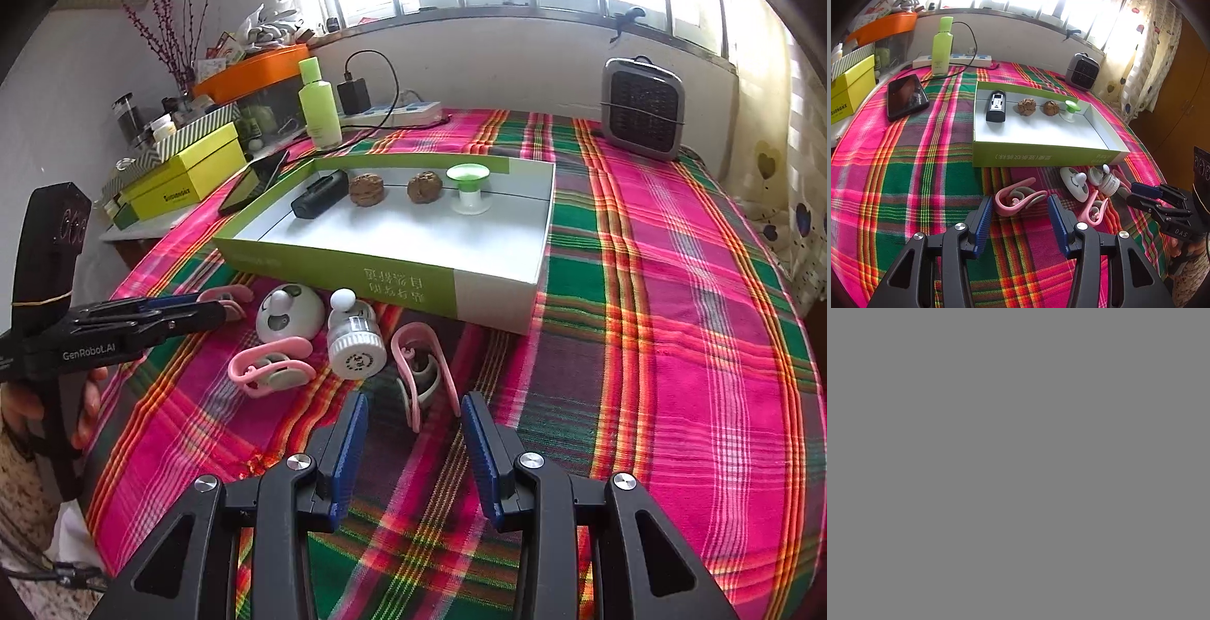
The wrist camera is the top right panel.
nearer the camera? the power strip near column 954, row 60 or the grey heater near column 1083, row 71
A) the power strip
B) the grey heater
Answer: A) the power strip
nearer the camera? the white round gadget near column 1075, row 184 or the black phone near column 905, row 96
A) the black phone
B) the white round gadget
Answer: B) the white round gadget
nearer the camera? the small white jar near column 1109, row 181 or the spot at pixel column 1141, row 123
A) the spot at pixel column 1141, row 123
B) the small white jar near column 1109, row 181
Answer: B) the small white jar near column 1109, row 181
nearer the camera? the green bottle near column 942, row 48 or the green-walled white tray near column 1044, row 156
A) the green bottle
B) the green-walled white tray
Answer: B) the green-walled white tray
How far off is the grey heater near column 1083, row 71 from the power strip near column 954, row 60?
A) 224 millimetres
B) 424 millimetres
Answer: B) 424 millimetres
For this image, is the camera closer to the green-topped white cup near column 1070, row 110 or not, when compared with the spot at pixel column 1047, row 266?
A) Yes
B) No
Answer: B) No
